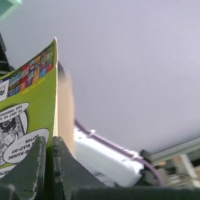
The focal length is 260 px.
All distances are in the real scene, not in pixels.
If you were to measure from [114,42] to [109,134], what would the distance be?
0.307m

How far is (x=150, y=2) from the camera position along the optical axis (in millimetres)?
693

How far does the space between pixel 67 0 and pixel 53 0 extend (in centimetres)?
3.8

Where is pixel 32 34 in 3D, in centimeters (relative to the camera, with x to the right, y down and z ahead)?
(-19.7, -18.9, 73.0)

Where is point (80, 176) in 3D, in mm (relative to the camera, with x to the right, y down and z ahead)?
(-7, 27, 89)

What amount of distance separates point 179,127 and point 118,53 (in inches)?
12.11

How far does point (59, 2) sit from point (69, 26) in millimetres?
70

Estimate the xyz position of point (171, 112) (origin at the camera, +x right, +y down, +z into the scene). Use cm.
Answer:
(21.3, 3.8, 82.8)

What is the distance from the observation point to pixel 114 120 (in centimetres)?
84.6

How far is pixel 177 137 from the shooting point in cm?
86.7

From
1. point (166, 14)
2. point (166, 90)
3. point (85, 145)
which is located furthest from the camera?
point (166, 90)

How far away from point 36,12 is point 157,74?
1.258 ft

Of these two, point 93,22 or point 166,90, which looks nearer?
point 93,22

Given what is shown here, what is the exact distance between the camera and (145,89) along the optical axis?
0.797m

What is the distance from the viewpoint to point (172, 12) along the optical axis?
2.308ft

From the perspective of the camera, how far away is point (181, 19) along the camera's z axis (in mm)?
711

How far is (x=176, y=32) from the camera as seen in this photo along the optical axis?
0.725 metres

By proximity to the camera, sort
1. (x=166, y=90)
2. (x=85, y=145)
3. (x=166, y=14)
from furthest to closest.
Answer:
(x=166, y=90) → (x=166, y=14) → (x=85, y=145)

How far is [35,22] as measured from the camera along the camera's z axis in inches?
28.14

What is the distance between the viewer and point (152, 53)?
749 millimetres

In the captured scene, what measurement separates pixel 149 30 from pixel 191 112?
283 mm

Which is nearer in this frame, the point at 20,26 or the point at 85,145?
the point at 85,145

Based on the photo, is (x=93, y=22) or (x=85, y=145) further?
(x=93, y=22)
